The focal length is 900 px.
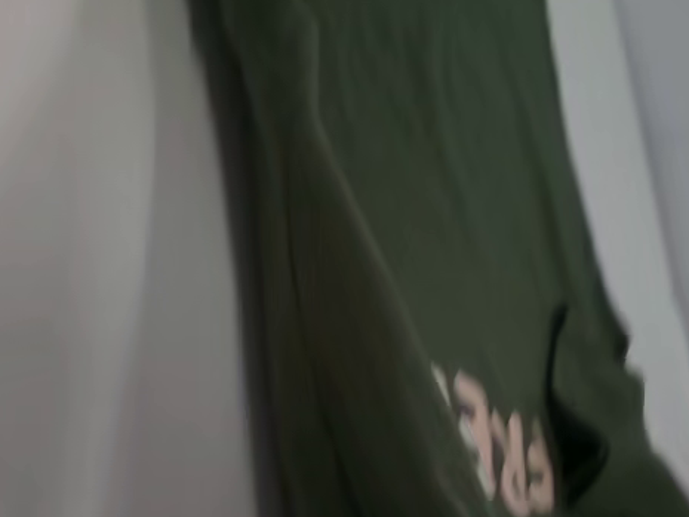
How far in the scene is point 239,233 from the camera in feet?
0.939

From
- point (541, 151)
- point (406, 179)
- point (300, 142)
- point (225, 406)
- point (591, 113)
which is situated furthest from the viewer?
point (591, 113)

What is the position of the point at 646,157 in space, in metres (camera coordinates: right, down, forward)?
(0.343, -0.114, 1.048)

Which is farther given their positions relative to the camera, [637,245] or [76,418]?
[637,245]

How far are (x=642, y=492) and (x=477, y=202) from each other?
0.221m

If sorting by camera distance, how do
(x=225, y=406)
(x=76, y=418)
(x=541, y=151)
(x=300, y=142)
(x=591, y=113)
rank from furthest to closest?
(x=591, y=113), (x=541, y=151), (x=300, y=142), (x=225, y=406), (x=76, y=418)

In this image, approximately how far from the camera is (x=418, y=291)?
393mm

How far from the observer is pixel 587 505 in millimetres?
511

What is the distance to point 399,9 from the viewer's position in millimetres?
465

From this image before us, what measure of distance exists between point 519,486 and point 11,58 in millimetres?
319

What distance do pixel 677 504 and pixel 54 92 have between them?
1.638 feet

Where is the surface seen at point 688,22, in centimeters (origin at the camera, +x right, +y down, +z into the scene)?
(39.7, -27.2, 107.6)

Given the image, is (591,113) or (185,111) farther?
(591,113)

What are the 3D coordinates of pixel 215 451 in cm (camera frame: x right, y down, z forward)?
(-3.6, 5.4, 24.9)

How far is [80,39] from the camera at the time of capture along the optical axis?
246mm

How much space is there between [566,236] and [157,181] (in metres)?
0.413

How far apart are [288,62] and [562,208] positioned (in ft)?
1.139

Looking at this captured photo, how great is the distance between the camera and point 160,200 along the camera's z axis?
0.257 m

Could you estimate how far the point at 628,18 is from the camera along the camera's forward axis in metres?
1.118

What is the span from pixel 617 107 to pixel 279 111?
0.699 meters

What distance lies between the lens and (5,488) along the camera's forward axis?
186mm

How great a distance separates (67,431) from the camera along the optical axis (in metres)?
0.205
